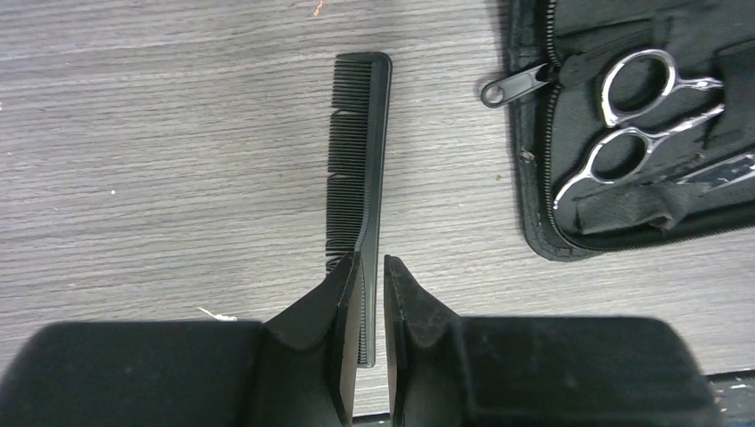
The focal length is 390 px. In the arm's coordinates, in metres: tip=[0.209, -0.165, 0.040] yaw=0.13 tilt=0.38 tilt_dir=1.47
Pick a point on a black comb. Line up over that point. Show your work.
Black comb: pixel (362, 68)
Going straight down, the gripper lands at: (364, 222)
Gap right in the picture ≈ 0.000 m
Gap up in the picture ≈ 0.067 m
Picture right, in the arm's axes = (cos(yaw), sin(yaw)) = (cos(0.13), sin(0.13)) = (0.992, 0.130)
Picture up, in the arm's axes = (-sin(yaw), cos(yaw)) = (-0.130, 0.992)
Move = gap right × picture right + gap up × picture up = 0.000 × (0.992, 0.130) + 0.067 × (-0.130, 0.992) = (-0.009, 0.066) m
New position = tip + move = (0.209, -0.165) + (-0.009, 0.066) = (0.200, -0.099) m
Distance to move = √((-0.009)² + 0.066²) = 0.067 m
Lined up to begin with (within 0.02 m)? 0.067 ≥ 0.02, so no
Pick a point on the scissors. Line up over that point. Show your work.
Scissors: pixel (614, 116)
Going straight down, the gripper lands at: (364, 222)
Gap right in the picture ≈ 0.095 m
Gap up in the picture ≈ 0.051 m
Picture right, in the arm's axes = (cos(yaw), sin(yaw)) = (cos(0.13), sin(0.13)) = (0.992, 0.130)
Picture up, in the arm's axes = (-sin(yaw), cos(yaw)) = (-0.130, 0.992)
Move = gap right × picture right + gap up × picture up = 0.095 × (0.992, 0.130) + 0.051 × (-0.130, 0.992) = (0.088, 0.063) m
New position = tip + move = (0.209, -0.165) + (0.088, 0.063) = (0.297, -0.102) m
Distance to move = √(0.088² + 0.063²) = 0.108 m
Lined up to begin with (within 0.02 m)? 0.108 ≥ 0.02, so no
